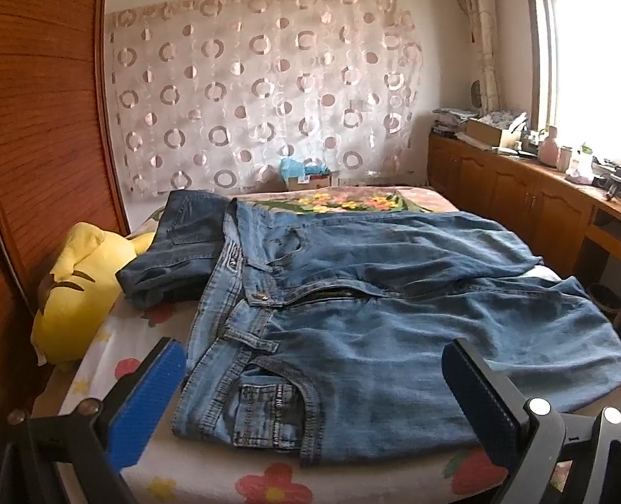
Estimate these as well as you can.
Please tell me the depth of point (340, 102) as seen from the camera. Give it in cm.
About 197cm.
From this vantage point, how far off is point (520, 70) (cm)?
About 143cm.
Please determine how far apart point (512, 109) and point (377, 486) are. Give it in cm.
About 232cm.
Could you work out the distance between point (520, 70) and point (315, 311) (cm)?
About 222cm.
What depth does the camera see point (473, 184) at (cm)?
About 177cm.
